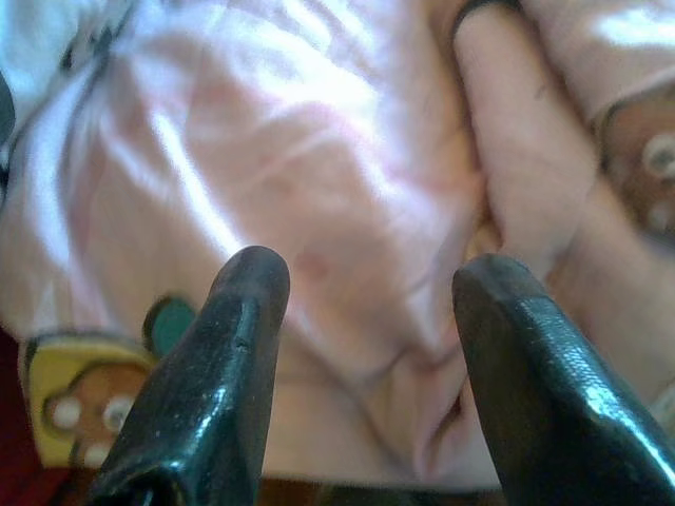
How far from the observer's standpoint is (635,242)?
0.438 ft

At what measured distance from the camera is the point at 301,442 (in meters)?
0.19

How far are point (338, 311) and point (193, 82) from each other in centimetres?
11.0

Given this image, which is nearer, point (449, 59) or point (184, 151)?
point (184, 151)

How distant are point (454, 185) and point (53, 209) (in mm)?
157

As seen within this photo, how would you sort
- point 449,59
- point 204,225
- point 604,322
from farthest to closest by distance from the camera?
point 449,59
point 204,225
point 604,322

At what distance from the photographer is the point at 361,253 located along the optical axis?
6.48 inches

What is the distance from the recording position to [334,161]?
0.17 m

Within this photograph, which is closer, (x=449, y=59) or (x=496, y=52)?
(x=496, y=52)

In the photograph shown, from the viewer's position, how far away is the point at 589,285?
0.470 feet

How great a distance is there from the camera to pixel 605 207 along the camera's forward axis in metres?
0.14

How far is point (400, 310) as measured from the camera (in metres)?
0.16

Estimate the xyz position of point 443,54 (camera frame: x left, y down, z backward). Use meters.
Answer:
(-0.050, -0.096, -0.203)

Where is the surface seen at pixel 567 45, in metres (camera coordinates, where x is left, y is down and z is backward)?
(-0.084, -0.076, -0.153)

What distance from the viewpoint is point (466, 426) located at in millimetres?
161

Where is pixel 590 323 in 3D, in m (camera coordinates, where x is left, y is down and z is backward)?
(-0.087, 0.024, -0.145)

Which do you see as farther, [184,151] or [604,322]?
[184,151]

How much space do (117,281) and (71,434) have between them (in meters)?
0.07

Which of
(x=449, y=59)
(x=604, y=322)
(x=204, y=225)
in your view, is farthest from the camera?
(x=449, y=59)

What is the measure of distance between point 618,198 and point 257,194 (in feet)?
0.42

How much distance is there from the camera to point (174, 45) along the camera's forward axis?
0.582ft

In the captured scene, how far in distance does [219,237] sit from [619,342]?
0.15m

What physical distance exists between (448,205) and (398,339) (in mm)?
56
